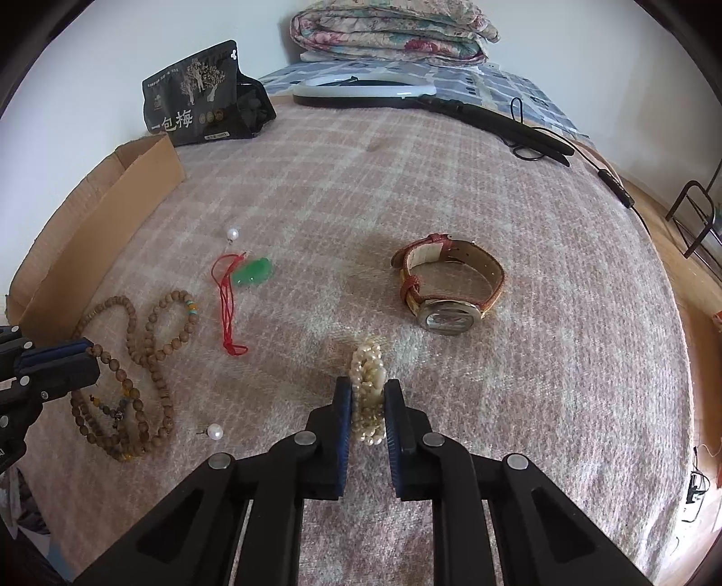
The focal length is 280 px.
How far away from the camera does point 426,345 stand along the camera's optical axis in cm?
14.2

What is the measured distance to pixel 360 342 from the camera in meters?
0.142

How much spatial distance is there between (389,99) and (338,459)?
1.405ft

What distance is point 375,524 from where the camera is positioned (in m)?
0.098

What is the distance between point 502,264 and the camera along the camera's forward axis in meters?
0.167

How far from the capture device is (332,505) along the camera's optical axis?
104mm

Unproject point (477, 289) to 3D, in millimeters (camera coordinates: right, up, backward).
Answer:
(69, 15, -158)

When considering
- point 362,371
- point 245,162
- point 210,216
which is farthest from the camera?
point 245,162

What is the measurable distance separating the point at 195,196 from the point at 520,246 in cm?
29.5

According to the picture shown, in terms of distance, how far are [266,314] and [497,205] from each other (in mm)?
195

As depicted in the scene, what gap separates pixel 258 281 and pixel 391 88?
14.03 inches

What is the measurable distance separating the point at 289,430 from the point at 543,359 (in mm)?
142

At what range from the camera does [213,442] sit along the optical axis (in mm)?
117

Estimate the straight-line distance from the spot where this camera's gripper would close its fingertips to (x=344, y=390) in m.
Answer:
0.024

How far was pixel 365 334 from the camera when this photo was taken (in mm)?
146

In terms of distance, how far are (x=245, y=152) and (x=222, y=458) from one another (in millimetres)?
321

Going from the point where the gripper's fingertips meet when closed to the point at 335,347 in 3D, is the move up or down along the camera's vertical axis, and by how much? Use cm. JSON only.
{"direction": "up", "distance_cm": 1.9}

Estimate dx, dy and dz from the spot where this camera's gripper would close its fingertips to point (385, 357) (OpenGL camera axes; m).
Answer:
(0.010, 0.014, -0.009)

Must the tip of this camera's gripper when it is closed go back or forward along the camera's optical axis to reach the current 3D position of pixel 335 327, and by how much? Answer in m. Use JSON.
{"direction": "forward", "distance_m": 0.019}

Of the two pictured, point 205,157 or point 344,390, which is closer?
point 344,390

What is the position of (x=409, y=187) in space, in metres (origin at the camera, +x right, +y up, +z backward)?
(0.038, 0.104, -0.210)

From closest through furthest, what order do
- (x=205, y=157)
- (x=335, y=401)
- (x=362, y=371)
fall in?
(x=335, y=401), (x=362, y=371), (x=205, y=157)

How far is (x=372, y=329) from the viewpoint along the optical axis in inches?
5.78

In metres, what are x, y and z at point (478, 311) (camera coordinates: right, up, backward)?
(0.057, 0.001, -0.130)

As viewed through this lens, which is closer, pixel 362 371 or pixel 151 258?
pixel 362 371

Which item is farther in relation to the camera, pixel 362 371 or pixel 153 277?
pixel 153 277

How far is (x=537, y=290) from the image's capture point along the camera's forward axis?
156 millimetres
